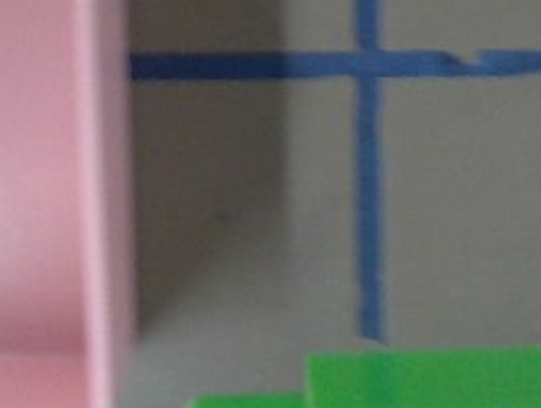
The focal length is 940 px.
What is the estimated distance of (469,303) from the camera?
362 millimetres

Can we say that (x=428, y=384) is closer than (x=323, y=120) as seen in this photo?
Yes

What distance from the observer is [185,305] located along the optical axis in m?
0.36

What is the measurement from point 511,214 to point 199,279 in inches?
4.80

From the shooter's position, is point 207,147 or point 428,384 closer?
point 428,384

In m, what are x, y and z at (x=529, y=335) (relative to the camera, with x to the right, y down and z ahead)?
(0.101, 0.051, 0.363)

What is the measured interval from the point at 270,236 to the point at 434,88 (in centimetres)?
8.3

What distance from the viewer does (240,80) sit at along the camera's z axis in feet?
1.16

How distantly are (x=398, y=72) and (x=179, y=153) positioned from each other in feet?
0.29

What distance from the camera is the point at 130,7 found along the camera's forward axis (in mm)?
352

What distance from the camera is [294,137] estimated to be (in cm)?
35.6

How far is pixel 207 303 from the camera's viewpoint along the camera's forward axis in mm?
364

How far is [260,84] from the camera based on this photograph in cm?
35.4

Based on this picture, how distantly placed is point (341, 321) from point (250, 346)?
0.04 meters

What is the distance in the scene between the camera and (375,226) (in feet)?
1.18

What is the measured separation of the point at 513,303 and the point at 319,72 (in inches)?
4.57

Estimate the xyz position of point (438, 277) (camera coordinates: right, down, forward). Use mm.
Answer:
(65, 28, 361)

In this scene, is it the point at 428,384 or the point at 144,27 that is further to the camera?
the point at 144,27

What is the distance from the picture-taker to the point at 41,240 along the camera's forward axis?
0.36 m

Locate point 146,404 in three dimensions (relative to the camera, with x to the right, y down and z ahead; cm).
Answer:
(-4.8, 7.8, 36.9)

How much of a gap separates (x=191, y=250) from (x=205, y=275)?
0.01 metres
